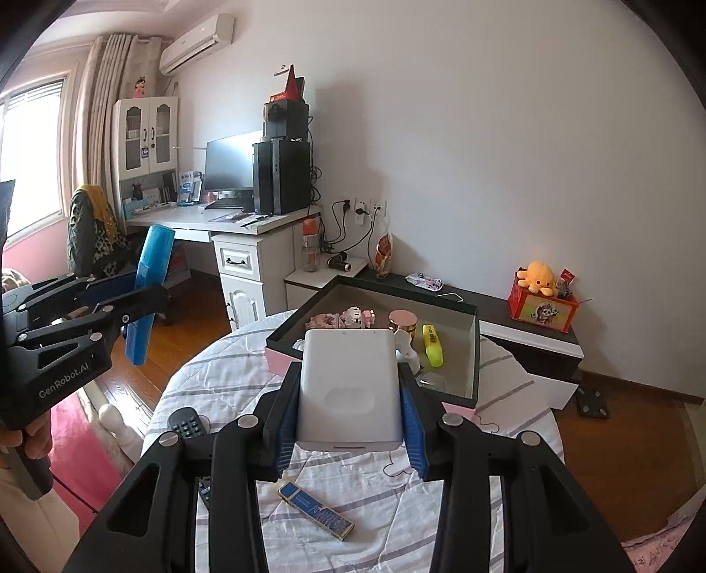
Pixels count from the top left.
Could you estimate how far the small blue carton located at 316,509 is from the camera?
0.196 m.
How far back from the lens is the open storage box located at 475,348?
0.363 m.
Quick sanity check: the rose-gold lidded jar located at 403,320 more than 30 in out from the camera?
No.
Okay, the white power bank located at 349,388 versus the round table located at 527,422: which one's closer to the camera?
The white power bank.
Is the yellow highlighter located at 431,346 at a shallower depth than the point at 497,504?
No.
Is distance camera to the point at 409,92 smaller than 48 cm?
No.
